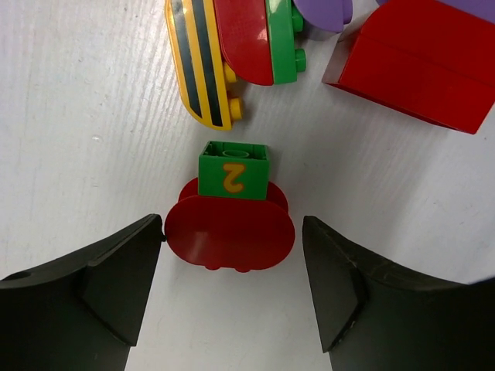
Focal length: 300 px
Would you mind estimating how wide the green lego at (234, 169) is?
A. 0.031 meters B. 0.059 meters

A

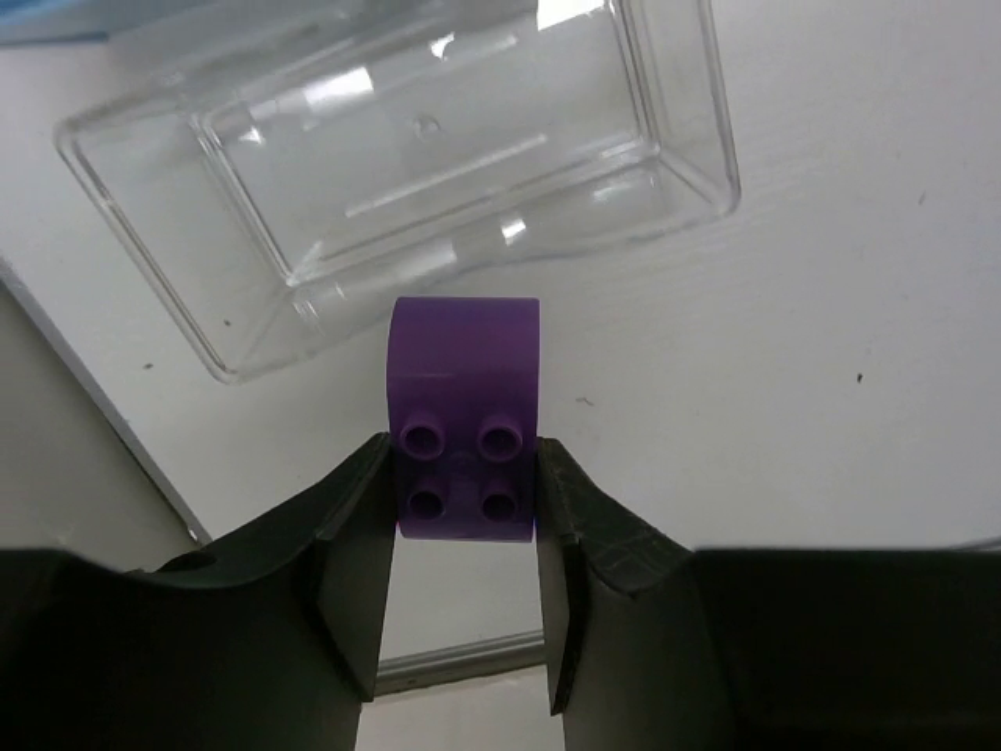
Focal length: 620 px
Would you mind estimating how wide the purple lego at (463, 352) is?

0.031 meters

